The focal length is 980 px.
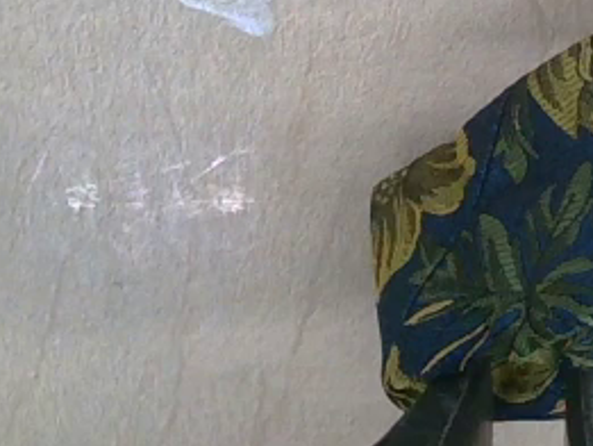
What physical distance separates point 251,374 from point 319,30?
65 mm

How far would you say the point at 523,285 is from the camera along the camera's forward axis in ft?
0.501

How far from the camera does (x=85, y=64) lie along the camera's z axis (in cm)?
17.0

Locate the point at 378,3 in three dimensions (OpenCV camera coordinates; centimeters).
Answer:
(1.3, -3.5, 15.9)

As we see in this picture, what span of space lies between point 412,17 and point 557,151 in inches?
1.27

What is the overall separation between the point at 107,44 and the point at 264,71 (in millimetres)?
24

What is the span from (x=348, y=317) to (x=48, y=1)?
0.232ft

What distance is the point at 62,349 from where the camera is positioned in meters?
0.191

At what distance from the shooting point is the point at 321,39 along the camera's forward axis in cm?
16.3

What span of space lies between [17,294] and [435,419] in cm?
9.6

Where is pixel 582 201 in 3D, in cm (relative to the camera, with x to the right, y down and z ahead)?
(4.4, -0.3, 14.9)

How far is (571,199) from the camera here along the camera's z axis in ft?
0.491

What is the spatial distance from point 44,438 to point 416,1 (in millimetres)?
106

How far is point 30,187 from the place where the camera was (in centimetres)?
17.9

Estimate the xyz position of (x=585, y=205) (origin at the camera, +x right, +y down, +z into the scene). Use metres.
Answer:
(0.045, -0.003, 0.149)

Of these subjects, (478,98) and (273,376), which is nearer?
(478,98)

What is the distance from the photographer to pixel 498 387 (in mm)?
154

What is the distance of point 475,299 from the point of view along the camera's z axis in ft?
0.513

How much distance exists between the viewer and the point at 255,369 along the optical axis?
0.619 feet
